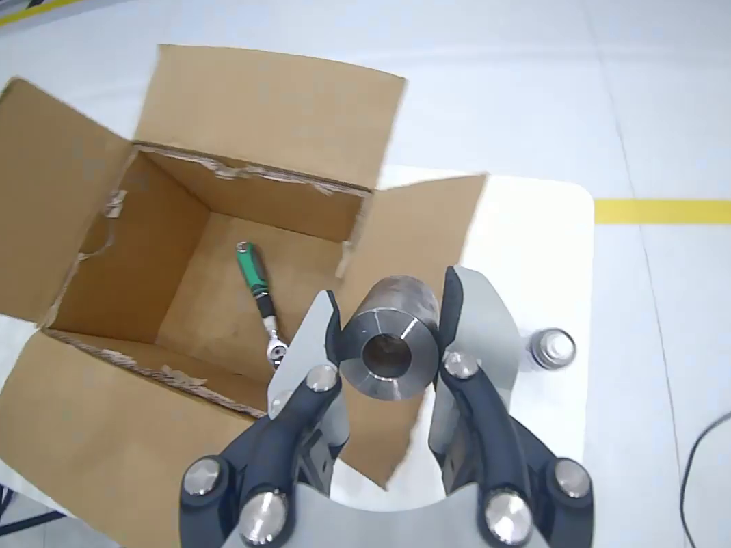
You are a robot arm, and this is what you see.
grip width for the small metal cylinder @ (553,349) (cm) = 4.5
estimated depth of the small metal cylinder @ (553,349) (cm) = 33.3
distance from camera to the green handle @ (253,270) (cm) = 47.0
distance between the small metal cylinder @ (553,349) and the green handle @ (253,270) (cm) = 39.5
